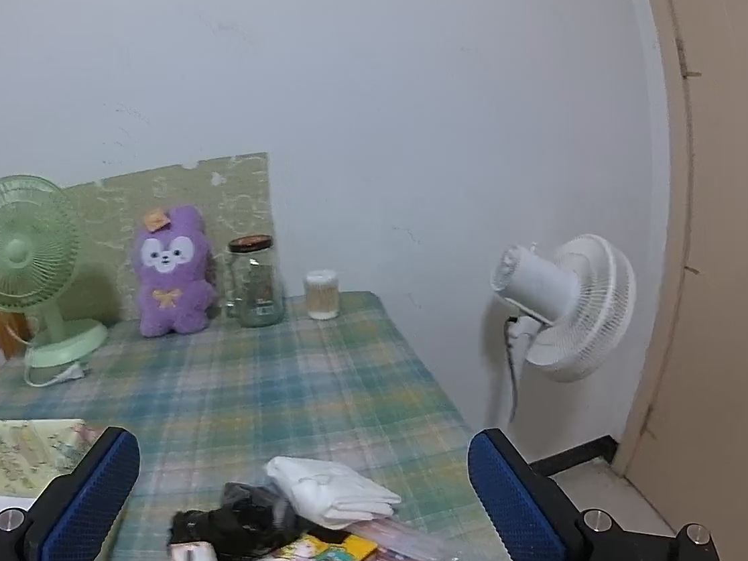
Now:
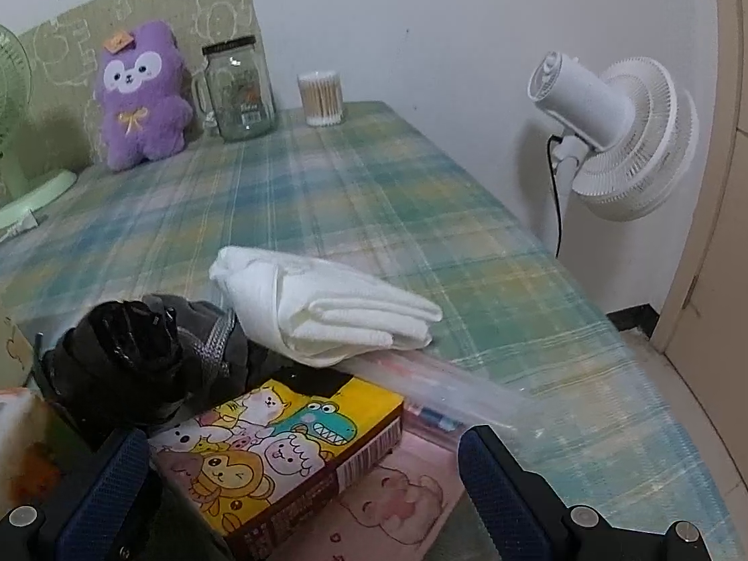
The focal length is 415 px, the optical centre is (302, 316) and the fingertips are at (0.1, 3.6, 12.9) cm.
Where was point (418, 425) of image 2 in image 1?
[385, 557]
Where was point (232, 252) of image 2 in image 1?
[283, 461]
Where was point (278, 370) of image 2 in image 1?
[311, 529]
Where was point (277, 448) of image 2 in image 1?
out of view
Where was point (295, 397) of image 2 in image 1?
[322, 543]
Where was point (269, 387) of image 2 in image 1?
[307, 538]
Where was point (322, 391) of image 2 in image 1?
[335, 540]
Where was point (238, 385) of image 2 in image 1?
[289, 536]
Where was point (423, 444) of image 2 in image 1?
out of view
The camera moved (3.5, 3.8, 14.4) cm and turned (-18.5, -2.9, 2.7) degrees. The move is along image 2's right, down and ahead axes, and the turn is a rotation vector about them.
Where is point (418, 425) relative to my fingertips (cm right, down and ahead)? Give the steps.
Match in image 1: (385, 557)
Lens distortion: too large to triangulate
Depth by eye ≈ 14.2 cm
Right of the camera ≈ 4.2 cm
Down from the camera ≈ 3.9 cm
Offset = (right, down, depth) - fingertips = (4.2, 3.9, 14.2) - (0.1, 3.6, 12.9) = (4.1, 0.3, 1.3) cm
Would closing now pinch that exact spot? maybe
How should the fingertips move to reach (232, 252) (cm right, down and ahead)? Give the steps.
Match in image 1: (283, 461)
Lens distortion: small
With the camera's turn undone = (283, 461) rotated by (18.5, 2.9, -2.7) degrees = (308, 322)
Shift in x = 308 - 232 = 76 px
Pixels from centre = 308 - 302 = 6 px
Depth = (focal length * move right - pixels from centre * move ahead) / shift = (415 * 3.5 - 6 * 14.4) / 76 = (1452.5 - 86.4) / 76 = 1366.1 / 76 = 18.0 cm
Right of the camera = (x - centre x) * depth / focal length = (232 - 302) * 18.0 / 415 = -3.0 cm
Down from the camera = (y - centre y) * depth / focal length = (252 - 316) * 18.0 / 415 = -2.8 cm
Offset = (right, down, depth) - fingertips = (-3.0, -2.8, 18.0) - (0.1, 3.6, 12.9) = (-3.1, -6.4, 5.1) cm
Would closing now pinch that exact spot? no
